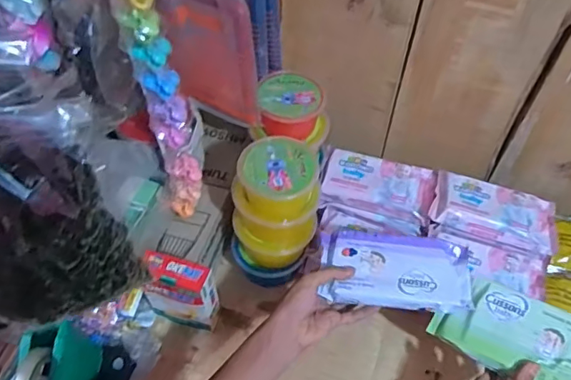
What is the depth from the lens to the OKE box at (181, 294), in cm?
69.9
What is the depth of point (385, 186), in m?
0.75
